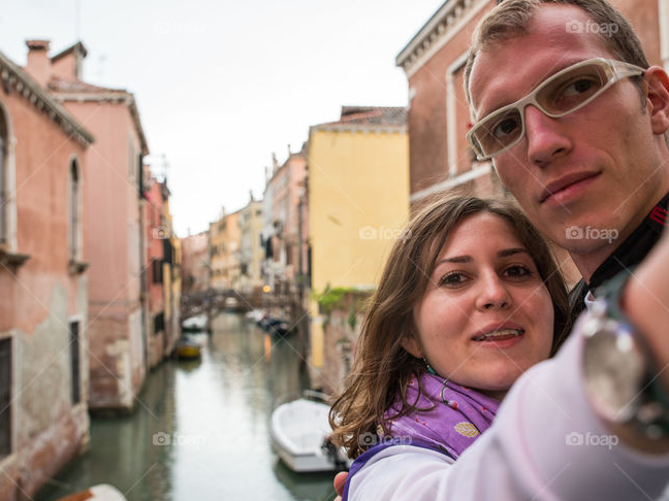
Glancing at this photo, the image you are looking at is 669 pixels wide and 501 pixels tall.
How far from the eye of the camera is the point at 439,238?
1167mm

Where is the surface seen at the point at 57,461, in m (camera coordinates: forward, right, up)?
(10.65, -4.61, -3.52)

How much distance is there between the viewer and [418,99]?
9921mm

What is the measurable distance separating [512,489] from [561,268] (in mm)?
1051

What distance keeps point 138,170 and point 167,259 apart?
651 centimetres

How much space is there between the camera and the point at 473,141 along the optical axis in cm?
112

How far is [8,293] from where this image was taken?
8477 mm

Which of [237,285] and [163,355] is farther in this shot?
[237,285]

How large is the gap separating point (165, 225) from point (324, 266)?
10509 millimetres

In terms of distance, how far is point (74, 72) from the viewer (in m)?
17.2

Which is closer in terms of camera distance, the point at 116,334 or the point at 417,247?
the point at 417,247

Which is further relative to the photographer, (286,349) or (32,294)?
(286,349)

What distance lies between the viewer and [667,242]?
1.12 ft

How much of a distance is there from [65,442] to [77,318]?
7.49ft

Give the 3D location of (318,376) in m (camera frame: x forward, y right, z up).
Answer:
(18.45, -0.46, -3.72)

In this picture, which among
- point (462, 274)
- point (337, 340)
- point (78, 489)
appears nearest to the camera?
point (462, 274)

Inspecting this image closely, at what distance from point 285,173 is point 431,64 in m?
20.8

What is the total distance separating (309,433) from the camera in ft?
43.5

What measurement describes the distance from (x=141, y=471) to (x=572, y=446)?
13098mm

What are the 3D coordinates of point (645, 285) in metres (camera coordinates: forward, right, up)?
(0.35, 0.18, -0.02)

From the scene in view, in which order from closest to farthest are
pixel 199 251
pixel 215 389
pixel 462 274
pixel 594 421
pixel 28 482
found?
pixel 594 421 < pixel 462 274 < pixel 28 482 < pixel 215 389 < pixel 199 251

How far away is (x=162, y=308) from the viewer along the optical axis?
24.1m

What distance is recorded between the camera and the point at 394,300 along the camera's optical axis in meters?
1.22
